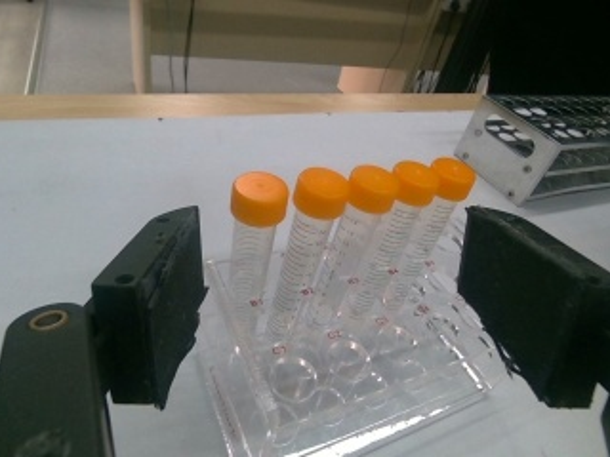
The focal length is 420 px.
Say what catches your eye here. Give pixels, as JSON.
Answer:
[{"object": "clear plastic rack", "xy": [363, 395]}]

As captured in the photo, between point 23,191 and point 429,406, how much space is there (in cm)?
31.0

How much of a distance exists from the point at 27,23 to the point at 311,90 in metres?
1.715

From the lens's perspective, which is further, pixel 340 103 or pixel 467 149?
pixel 340 103

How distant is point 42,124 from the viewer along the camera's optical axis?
0.366 metres

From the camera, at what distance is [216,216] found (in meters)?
0.320

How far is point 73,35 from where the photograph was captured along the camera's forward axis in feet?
7.705

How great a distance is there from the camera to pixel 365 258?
196 mm

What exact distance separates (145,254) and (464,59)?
1671mm

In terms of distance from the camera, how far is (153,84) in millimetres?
1567

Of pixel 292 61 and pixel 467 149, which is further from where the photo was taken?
pixel 292 61

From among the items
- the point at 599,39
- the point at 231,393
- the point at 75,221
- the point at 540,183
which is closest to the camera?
the point at 231,393

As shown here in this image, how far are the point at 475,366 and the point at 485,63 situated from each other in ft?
5.110

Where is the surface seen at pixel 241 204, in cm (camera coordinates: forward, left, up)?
(14.7, 2.3, 0.8)

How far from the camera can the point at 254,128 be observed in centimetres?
44.3

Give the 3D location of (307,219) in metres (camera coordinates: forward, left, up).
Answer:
(0.162, -0.001, 0.003)

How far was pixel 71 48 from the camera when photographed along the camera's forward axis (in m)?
2.199

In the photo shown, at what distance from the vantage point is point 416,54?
180.2 cm
